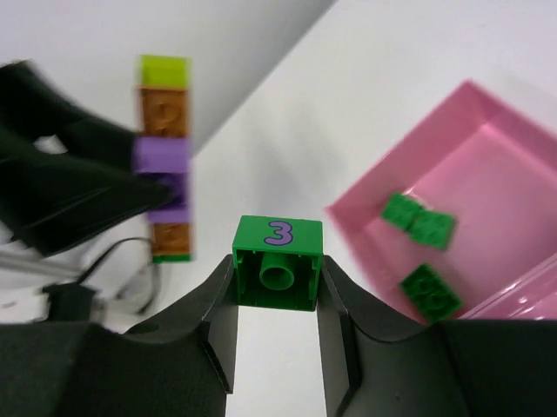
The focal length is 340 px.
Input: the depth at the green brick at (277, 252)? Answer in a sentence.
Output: The distance between the lens and the green brick at (277, 252) is 11.9 cm.
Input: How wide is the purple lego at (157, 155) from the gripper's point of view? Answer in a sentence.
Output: A grasp on the purple lego at (157, 155) requires a jaw opening of about 2.3 cm.
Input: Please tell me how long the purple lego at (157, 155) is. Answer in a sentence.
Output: Lengthwise, the purple lego at (157, 155) comes in at around 3.4 cm.
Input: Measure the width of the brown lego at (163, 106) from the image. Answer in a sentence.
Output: Edge to edge, the brown lego at (163, 106) spans 2.8 cm.
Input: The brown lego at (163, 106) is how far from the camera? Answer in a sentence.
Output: The depth of the brown lego at (163, 106) is 22.0 cm.
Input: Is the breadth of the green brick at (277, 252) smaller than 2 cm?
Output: no
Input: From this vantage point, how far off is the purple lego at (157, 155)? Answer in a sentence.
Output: From the lens, the purple lego at (157, 155) is about 21.5 cm away.
